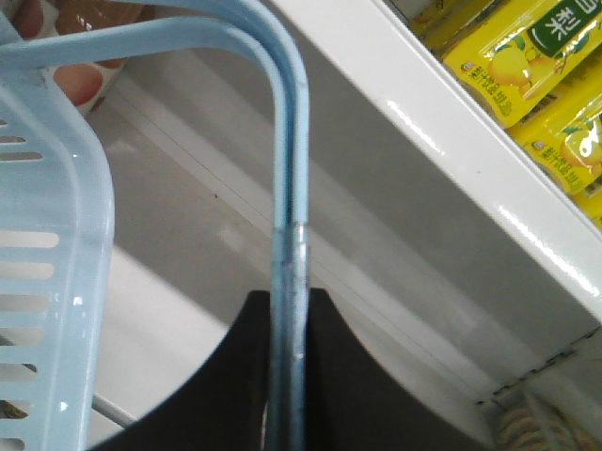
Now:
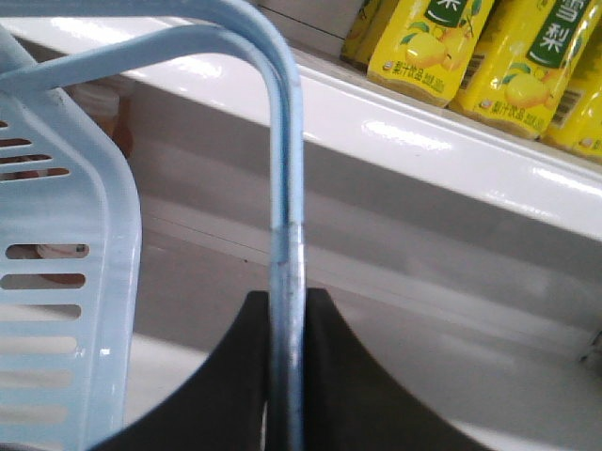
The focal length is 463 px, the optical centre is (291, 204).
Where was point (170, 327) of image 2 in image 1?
[123, 233]
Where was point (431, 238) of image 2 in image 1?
[399, 245]
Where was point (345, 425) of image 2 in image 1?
on the gripper
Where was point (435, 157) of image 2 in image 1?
[496, 180]
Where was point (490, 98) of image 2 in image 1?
[545, 141]
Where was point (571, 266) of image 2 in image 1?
[508, 319]
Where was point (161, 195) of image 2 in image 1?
[158, 97]
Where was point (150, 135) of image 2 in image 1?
hidden
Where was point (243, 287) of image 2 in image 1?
[206, 222]
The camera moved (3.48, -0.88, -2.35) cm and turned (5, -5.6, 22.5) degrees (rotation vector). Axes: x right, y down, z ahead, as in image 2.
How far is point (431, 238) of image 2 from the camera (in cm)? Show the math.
In image 1: (399, 245)
Lens distortion: small
With the camera's turn undone = (399, 245) rotated by (-5, 5.6, -22.5) degrees = (464, 232)
Shift in x = 464 - 431 = 33 px
Pixels from centre = 464 - 291 = 173 px
Depth = (focal length * move right - pixels from centre * move ahead) / shift = (463 * 3.48 - 173 * (-2.35)) / 33 = (1611.24 - (-406.55)) / 33 = 2017.79 / 33 = 61.1 cm
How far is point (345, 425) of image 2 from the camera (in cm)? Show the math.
In image 1: it moves with the camera, so can't triangulate
Depth: about 6.6 cm
